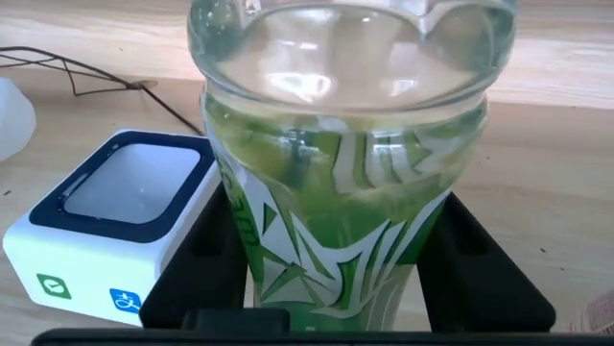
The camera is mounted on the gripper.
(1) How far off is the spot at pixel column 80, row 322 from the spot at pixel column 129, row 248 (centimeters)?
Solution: Roughly 8 cm.
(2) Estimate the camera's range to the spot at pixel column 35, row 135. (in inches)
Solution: The depth is 15 in.
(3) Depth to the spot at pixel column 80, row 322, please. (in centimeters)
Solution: Roughly 19 cm from the viewpoint.
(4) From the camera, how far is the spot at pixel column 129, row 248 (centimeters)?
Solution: I'd say 16 cm.
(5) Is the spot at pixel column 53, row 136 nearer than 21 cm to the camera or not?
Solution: No
